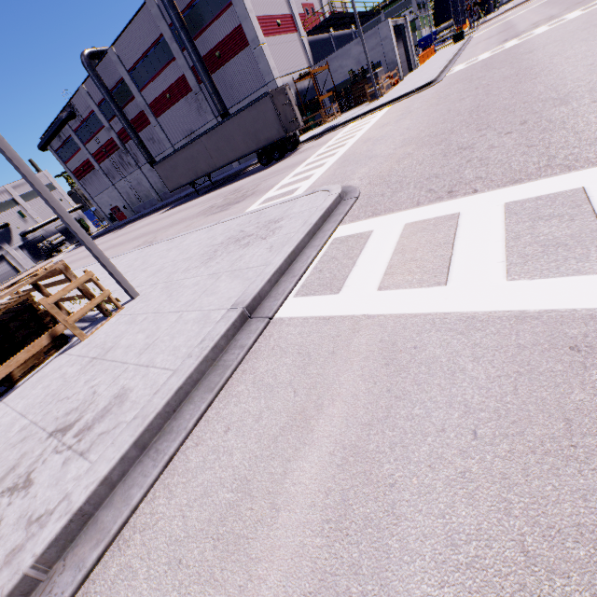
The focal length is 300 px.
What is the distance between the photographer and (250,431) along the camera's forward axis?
2.96 metres

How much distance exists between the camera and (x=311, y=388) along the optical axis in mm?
3064

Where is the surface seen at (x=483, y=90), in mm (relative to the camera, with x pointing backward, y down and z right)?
(-10812, -7518, 6707)

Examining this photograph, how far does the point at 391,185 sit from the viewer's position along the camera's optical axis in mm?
6984

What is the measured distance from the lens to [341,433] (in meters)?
2.52

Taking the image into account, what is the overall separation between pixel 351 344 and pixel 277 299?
69.4 inches

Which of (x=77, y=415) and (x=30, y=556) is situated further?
(x=77, y=415)

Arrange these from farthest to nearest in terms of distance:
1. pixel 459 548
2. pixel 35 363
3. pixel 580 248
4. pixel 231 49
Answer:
pixel 231 49, pixel 35 363, pixel 580 248, pixel 459 548

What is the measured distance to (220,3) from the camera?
79.1ft

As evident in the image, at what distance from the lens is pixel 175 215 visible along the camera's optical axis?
74.3 ft

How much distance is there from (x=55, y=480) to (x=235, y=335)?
8.23 ft

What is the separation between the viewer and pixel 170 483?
287 cm

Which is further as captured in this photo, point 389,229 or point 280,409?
point 389,229

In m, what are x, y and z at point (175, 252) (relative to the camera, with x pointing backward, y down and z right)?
(-10.16, -1.57, -4.17)

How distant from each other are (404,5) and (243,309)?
110287 millimetres

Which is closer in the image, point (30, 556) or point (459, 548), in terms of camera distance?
point (459, 548)

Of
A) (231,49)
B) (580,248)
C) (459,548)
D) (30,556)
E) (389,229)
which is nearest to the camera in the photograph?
(459,548)

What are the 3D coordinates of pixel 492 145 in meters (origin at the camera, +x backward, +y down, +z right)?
(-6.20, -3.17, 4.04)

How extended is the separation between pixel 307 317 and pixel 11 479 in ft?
13.4

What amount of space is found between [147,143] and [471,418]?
146 ft

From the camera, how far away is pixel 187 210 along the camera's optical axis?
21.6 metres

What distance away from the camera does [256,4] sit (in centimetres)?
2472

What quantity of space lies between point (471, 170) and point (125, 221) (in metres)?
47.7
